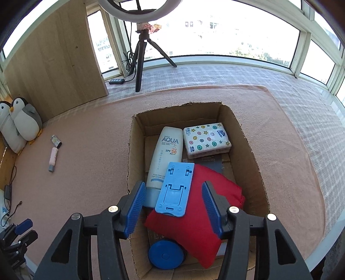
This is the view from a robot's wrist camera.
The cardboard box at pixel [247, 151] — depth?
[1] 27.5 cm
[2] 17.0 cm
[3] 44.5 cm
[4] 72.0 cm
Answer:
2
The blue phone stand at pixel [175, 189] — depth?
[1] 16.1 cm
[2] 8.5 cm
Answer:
1
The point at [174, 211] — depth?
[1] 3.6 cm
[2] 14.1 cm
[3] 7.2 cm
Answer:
2
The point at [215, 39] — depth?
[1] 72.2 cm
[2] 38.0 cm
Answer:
2
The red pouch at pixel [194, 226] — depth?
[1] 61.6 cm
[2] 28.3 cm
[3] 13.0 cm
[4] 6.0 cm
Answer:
3
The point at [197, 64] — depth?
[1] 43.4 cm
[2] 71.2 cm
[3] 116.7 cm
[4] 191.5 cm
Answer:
1
